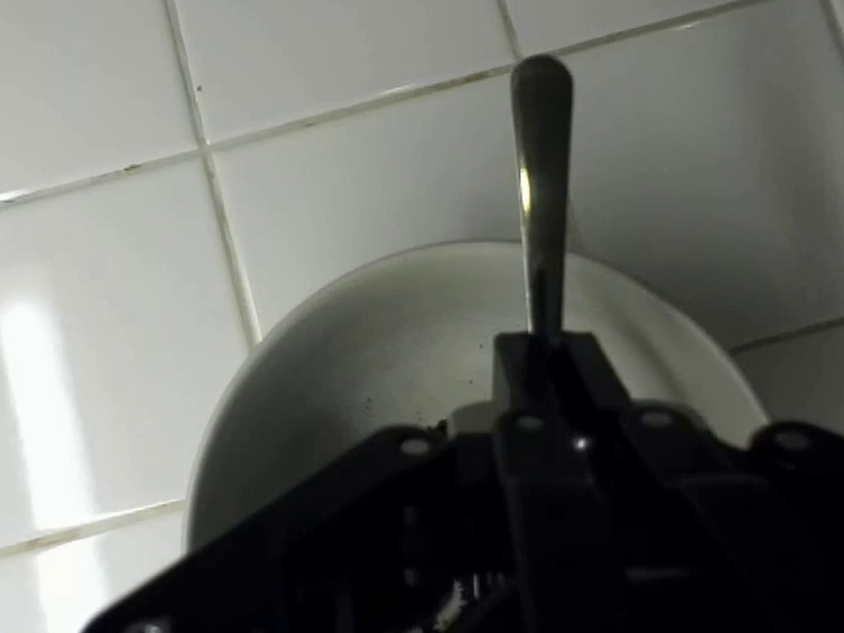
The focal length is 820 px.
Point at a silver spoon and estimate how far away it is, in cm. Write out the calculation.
Pixel: (541, 83)
Endpoints: (541, 55), (541, 337)
Size in the image = 337 - 55 = 282 px
Actual size ≈ 5.8 cm
Depth = focal length · actual size / size in the image = 820 · 5.8 / 282 = 16.9 cm
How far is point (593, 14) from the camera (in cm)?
28.2
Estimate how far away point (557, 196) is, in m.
0.168
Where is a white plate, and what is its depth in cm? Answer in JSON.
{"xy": [372, 361], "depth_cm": 23.7}
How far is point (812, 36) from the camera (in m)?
0.277
